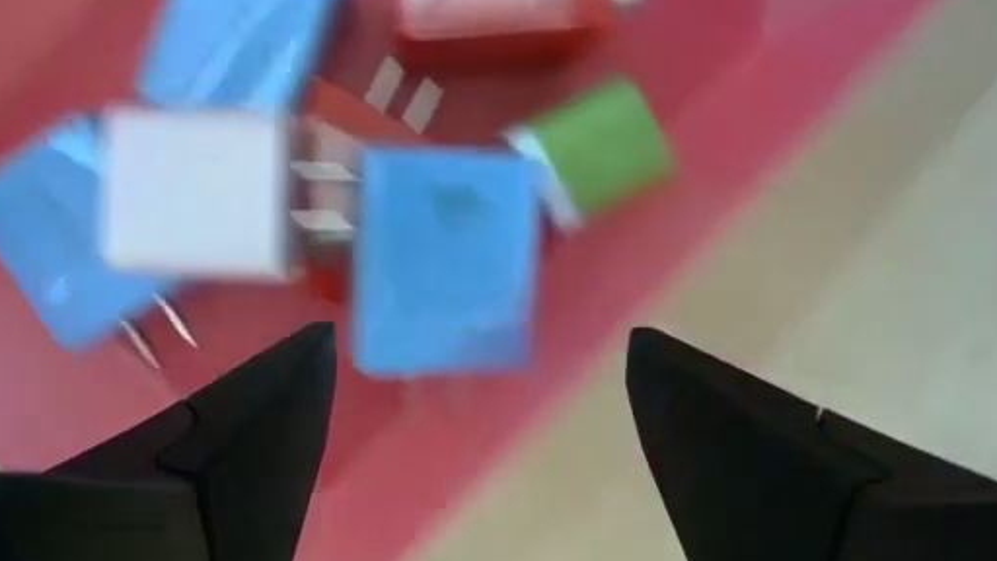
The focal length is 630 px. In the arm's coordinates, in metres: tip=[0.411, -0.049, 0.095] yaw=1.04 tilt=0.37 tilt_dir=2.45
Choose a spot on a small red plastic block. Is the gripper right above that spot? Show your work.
Small red plastic block: pixel (503, 4)
Going straight down, the gripper lands at: (449, 320)
Error right in the picture ~ 0.014 m
Error up in the picture ~ 0.080 m
Picture right, in the arm's axes = (cos(yaw), sin(yaw)) = (cos(1.04), sin(1.04)) = (0.506, 0.862)
Picture up, in the arm's axes = (-sin(yaw), cos(yaw)) = (-0.862, 0.506)
Move = error right * picture right + error up * picture up = 0.014 * (0.506, 0.862) + 0.080 * (-0.862, 0.506) = (-0.062, 0.053) m
Goal = tip + move = (0.411, -0.049) + (-0.062, 0.053) = (0.349, 0.004) m
Length of the move = sqrt((-0.062)**2 + 0.053**2) = 0.082 m
Lined up (within 0.02 m)? 0.082 >= 0.02, so no
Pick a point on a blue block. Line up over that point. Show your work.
Blue block: pixel (446, 246)
Going straight down, the gripper lands at: (449, 320)
Error right in the picture ~ -0.001 m
Error up in the picture ~ 0.018 m
Picture right, in the arm's axes = (cos(yaw), sin(yaw)) = (cos(1.04), sin(1.04)) = (0.506, 0.862)
Picture up, in the arm's axes = (-sin(yaw), cos(yaw)) = (-0.862, 0.506)
Move = error right * picture right + error up * picture up = -0.001 * (0.506, 0.862) + 0.018 * (-0.862, 0.506) = (-0.016, 0.008) m
Goal = tip + move = (0.411, -0.049) + (-0.016, 0.008) = (0.395, -0.041) m
Length of the move = sqrt((-0.016)**2 + 0.008**2) = 0.018 m
Already lined up (within 0.02 m)? 0.018 < 0.02, so yes
